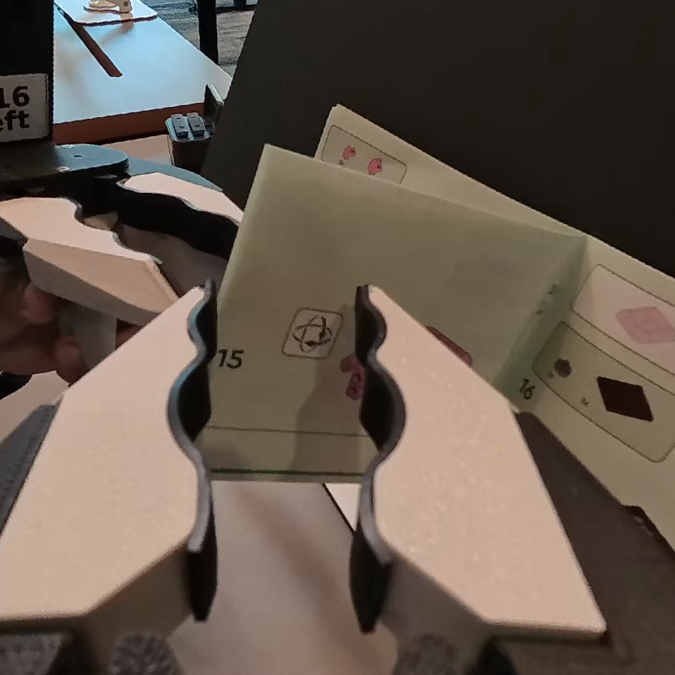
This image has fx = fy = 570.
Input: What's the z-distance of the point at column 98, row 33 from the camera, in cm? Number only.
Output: 104.6
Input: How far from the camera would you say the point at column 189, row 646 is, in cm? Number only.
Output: 31.0
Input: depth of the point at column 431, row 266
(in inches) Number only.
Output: 6.8
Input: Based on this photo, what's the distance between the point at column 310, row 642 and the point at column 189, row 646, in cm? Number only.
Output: 6.8
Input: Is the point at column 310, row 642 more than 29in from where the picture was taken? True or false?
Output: false
